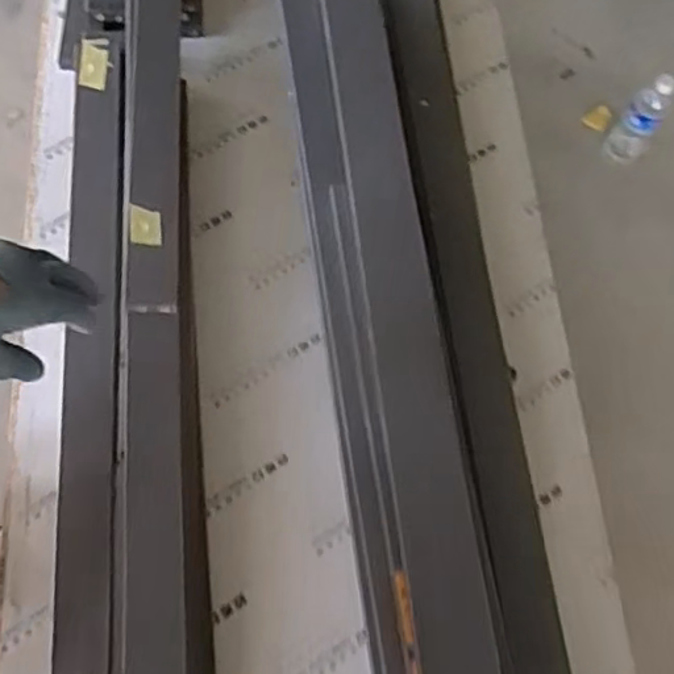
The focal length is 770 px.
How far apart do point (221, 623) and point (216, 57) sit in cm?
69.1

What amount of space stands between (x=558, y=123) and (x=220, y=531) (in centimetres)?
129.6

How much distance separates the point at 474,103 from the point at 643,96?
0.632 metres

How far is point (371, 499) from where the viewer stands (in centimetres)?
66.6

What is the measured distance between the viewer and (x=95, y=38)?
90.1 centimetres

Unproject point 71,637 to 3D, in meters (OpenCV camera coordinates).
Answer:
(-0.234, 0.265, 0.685)

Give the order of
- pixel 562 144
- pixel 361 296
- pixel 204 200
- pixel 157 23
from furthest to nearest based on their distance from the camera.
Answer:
pixel 562 144
pixel 157 23
pixel 204 200
pixel 361 296

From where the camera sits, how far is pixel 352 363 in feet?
2.324

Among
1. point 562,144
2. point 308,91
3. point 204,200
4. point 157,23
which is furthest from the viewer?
point 562,144

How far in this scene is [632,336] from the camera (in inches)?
74.71

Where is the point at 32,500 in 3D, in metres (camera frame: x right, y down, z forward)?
(-0.304, 0.163, 0.770)

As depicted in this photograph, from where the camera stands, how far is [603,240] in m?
1.998

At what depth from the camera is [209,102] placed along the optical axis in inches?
37.07

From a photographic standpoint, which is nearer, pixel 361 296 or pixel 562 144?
pixel 361 296

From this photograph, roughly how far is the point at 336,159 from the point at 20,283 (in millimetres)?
354

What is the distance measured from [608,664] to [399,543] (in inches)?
10.78

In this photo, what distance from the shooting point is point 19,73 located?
1.619 m

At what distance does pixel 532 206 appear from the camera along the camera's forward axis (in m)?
0.927

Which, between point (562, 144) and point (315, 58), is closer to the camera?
point (315, 58)

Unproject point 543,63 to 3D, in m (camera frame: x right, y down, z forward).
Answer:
(0.458, -0.607, 1.705)

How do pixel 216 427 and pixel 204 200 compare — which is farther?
pixel 204 200

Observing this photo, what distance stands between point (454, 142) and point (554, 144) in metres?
0.932

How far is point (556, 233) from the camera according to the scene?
6.638ft
